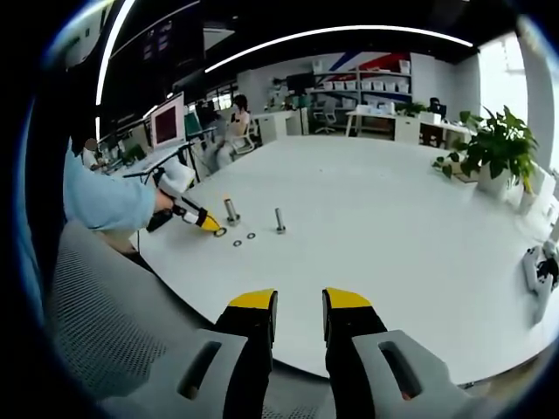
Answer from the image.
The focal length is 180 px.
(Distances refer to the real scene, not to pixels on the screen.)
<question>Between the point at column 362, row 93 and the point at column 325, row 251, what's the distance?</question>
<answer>236.8 in</answer>
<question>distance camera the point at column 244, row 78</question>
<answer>The camera is 195.4 in from the point at column 244, row 78.</answer>
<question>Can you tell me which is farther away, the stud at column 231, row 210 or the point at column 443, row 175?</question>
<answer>The point at column 443, row 175, I'd say.</answer>
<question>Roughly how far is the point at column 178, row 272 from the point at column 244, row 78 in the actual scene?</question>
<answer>approx 262.3 in</answer>
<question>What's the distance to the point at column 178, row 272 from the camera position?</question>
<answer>The depth is 12.8 in.</answer>
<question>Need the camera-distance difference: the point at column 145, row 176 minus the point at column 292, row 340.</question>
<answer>13.1 in more distance.</answer>
